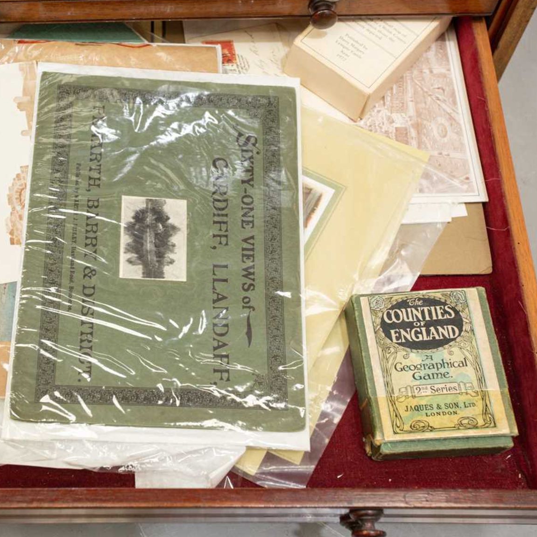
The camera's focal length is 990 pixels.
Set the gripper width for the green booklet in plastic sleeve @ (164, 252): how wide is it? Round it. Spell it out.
nineteen centimetres
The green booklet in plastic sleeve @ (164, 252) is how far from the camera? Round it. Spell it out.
sixty-eight centimetres
